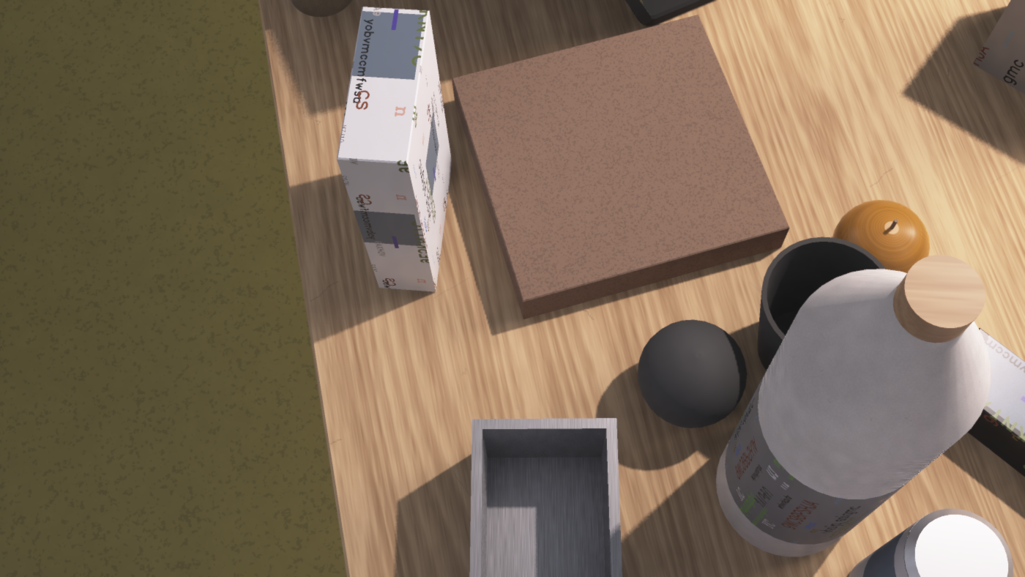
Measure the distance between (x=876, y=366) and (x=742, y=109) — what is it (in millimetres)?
396

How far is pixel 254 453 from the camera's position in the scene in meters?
1.612

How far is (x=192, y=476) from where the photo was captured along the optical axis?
5.254 ft

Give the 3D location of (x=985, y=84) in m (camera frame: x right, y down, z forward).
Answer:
(0.339, -0.146, 0.836)

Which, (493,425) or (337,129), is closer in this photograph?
(493,425)

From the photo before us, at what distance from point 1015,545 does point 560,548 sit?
27.6 centimetres

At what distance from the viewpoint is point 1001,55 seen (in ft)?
2.679

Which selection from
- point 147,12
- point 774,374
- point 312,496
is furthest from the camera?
point 147,12

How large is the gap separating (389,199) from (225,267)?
111.9 centimetres

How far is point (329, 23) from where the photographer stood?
34.28 inches

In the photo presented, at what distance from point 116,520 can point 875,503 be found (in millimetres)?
1244

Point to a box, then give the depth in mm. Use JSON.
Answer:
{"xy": [397, 147], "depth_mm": 625}

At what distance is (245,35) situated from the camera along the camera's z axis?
1884 mm

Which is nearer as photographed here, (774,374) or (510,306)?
(774,374)

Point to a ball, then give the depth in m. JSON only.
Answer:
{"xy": [692, 373], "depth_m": 0.689}

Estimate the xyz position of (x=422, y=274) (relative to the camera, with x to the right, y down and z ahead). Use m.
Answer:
(-0.058, -0.009, 0.758)

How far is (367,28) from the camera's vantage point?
25.80 inches

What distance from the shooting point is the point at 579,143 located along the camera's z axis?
78.9 centimetres

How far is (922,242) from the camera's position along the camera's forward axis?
736 millimetres
